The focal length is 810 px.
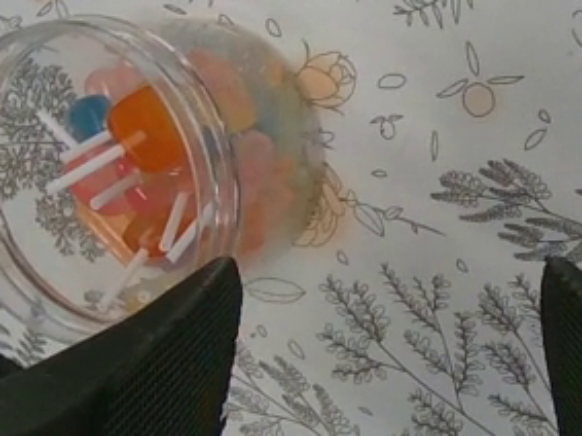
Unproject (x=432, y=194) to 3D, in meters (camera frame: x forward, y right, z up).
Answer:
(0.230, 0.041, 0.007)

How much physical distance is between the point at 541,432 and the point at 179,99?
0.14m

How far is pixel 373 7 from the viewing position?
0.22m

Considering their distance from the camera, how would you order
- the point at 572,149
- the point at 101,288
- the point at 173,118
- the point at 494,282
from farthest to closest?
the point at 101,288
the point at 494,282
the point at 572,149
the point at 173,118

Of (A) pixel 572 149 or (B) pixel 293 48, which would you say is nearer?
(A) pixel 572 149

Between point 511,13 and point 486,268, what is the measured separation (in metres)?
0.07

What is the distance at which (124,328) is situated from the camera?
111mm

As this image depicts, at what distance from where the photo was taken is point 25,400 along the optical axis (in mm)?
88

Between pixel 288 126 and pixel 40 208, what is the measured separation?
0.371 ft

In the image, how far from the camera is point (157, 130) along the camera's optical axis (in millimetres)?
205

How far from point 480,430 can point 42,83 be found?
183mm

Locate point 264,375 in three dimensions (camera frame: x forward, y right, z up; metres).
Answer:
(0.274, -0.008, -0.052)

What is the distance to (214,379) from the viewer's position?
130 mm

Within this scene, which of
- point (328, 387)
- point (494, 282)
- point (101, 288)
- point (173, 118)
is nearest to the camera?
point (173, 118)

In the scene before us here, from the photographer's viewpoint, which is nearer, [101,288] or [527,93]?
[527,93]

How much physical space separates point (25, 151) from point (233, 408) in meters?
0.11

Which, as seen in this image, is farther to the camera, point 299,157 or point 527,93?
point 299,157

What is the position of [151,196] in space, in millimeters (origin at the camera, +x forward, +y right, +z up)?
(214, -35, 6)

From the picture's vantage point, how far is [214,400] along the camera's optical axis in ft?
0.43

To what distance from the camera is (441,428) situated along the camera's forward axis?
249 millimetres

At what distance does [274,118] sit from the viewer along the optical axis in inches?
8.71

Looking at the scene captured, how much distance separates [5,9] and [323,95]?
0.391 feet

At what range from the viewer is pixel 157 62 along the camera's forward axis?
0.19 metres
